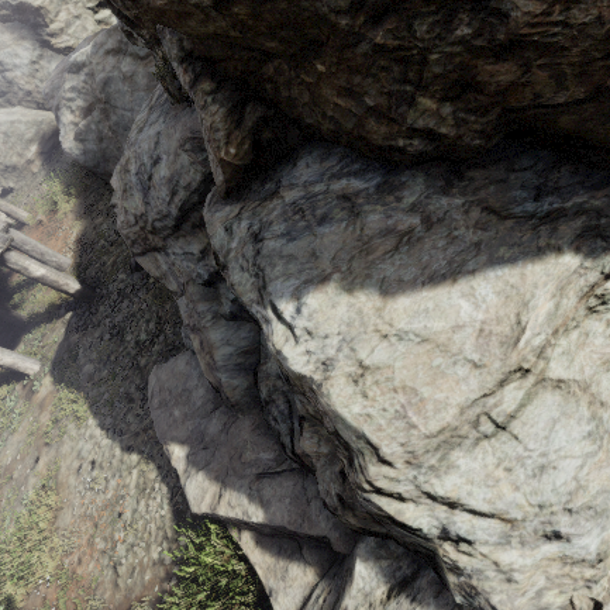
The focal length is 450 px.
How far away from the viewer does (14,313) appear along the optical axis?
13162mm

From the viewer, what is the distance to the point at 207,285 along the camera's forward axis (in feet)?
22.0

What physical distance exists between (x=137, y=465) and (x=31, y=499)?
2.66 metres

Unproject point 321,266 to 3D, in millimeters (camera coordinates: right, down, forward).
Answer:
(145, -322, 3634)

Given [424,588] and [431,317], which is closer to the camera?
[431,317]

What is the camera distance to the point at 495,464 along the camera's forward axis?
326 centimetres

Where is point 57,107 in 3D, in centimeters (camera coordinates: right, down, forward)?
(-757, -609, 1373)

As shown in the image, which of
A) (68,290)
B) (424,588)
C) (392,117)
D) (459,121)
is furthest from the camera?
(68,290)

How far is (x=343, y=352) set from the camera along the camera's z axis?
11.4ft

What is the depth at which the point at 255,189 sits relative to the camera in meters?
4.38

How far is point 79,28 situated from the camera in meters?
17.1

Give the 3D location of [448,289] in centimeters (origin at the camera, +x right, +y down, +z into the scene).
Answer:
(108, -13, 331)

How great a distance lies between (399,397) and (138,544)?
6.25m

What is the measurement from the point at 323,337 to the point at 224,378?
129 inches

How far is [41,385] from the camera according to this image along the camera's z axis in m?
11.3

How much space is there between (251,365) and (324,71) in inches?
168

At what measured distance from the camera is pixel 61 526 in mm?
8928

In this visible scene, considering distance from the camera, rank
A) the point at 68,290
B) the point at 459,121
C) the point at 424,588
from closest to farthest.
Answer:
the point at 459,121, the point at 424,588, the point at 68,290

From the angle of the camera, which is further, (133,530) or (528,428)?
(133,530)

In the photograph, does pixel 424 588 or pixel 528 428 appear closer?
pixel 528 428

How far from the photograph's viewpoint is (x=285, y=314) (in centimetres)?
372

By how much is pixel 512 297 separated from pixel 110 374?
354 inches

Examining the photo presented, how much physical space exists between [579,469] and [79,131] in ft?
47.5
